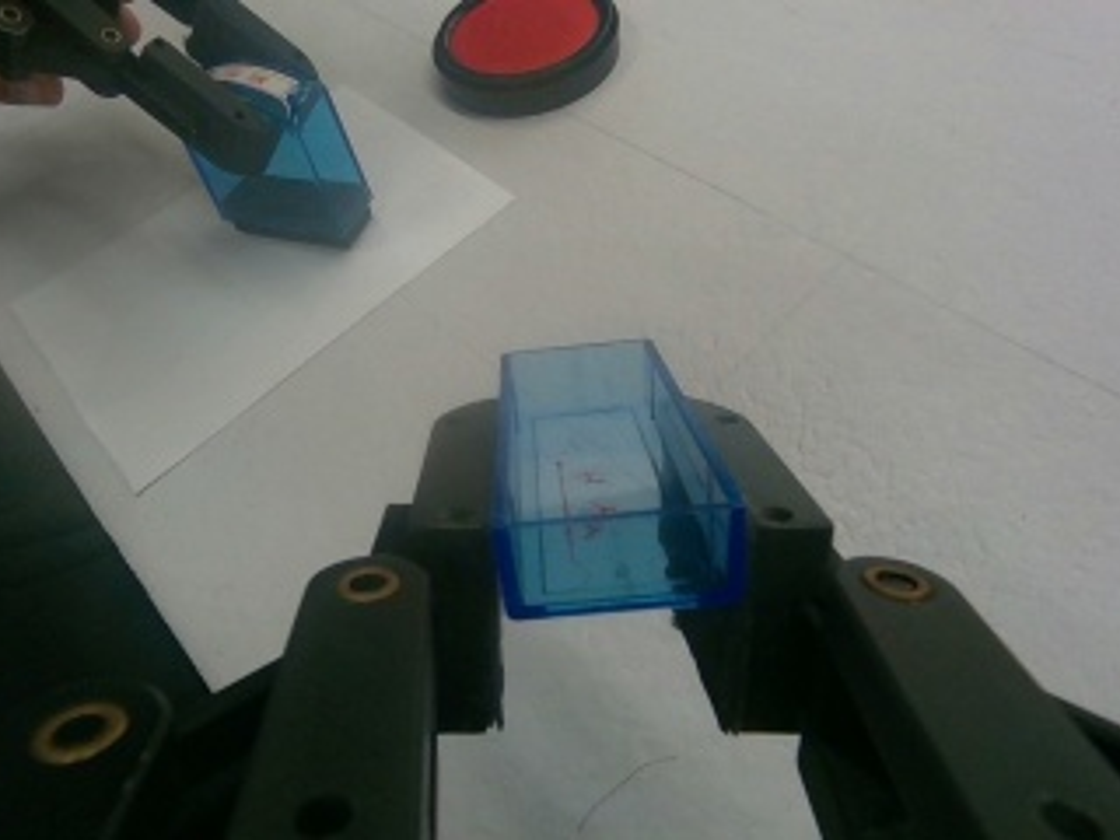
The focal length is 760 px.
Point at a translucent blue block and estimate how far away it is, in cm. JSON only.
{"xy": [593, 537], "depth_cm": 7.6}
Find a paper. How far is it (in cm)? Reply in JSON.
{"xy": [201, 306], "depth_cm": 25.0}
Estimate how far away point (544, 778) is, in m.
0.158
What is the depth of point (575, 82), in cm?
26.3
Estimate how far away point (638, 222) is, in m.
0.234
